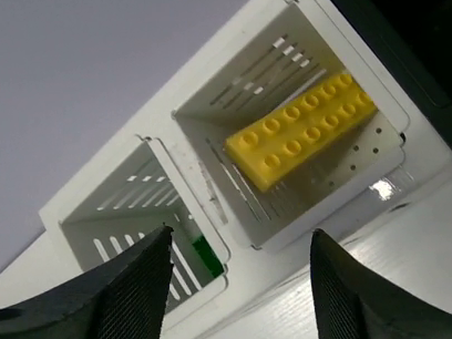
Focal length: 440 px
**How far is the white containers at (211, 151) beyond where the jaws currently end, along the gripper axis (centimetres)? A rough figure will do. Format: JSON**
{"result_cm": 6}

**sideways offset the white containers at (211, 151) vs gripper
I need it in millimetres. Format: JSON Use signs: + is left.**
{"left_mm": 17}

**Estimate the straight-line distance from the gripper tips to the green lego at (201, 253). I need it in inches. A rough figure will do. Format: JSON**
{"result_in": 7}

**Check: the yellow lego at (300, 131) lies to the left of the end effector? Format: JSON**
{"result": false}

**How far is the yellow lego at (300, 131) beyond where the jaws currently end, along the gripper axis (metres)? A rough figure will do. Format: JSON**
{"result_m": 0.09}

